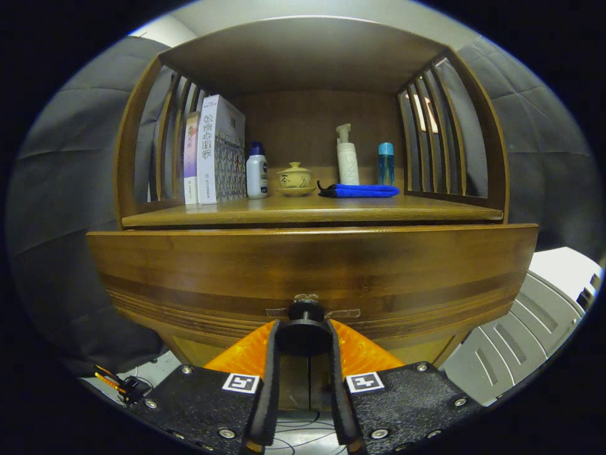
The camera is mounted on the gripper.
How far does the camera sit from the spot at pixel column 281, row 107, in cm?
47.2
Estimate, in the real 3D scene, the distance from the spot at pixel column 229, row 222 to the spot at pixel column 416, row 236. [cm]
17.3
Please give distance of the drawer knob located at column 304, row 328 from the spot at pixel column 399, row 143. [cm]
56.2
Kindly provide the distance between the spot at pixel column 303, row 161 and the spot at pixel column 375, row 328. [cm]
46.3
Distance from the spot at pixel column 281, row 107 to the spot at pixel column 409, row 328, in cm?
60.0
